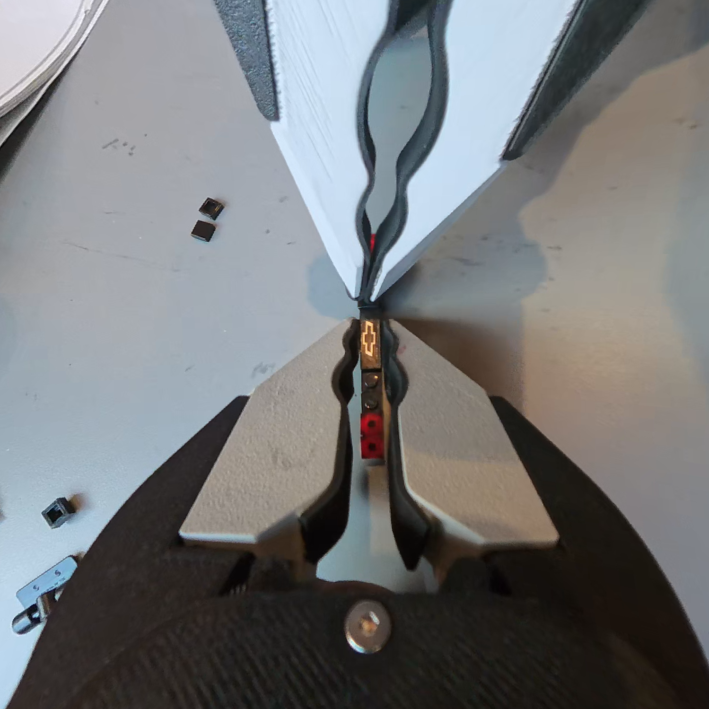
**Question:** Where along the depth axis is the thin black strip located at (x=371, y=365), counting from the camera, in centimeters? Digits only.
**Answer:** 14.4

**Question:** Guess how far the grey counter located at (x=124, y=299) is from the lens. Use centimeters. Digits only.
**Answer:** 17.5

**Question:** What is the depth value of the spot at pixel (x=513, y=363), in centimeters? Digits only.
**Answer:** 14.4

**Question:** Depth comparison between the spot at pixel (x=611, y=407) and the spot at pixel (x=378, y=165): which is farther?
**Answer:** spot at pixel (x=378, y=165)

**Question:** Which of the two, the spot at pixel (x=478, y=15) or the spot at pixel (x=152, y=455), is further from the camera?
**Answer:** spot at pixel (x=152, y=455)

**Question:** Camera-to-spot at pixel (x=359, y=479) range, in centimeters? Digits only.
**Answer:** 14.1

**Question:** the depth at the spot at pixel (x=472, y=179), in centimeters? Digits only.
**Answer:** 9.9

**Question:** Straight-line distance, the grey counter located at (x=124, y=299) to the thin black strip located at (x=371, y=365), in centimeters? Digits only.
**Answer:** 11.6

